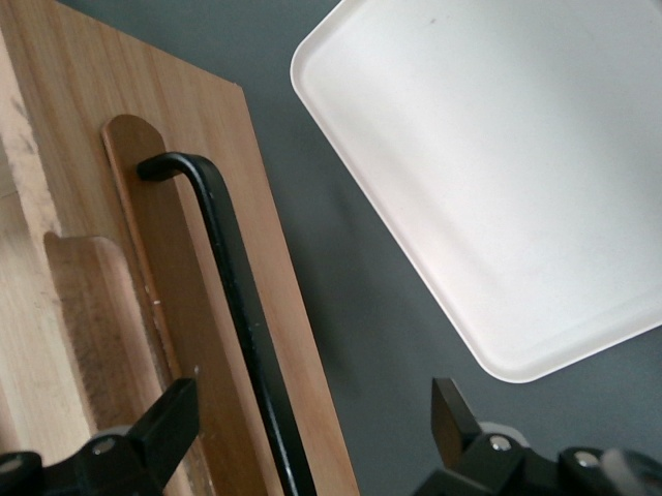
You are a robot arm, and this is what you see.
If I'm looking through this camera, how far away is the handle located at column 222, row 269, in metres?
0.142 m
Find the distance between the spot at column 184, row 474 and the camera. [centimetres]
14.6 cm
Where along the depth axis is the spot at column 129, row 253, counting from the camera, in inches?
5.7 in
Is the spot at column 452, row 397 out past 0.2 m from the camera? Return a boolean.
false
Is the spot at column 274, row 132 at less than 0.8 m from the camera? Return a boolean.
true
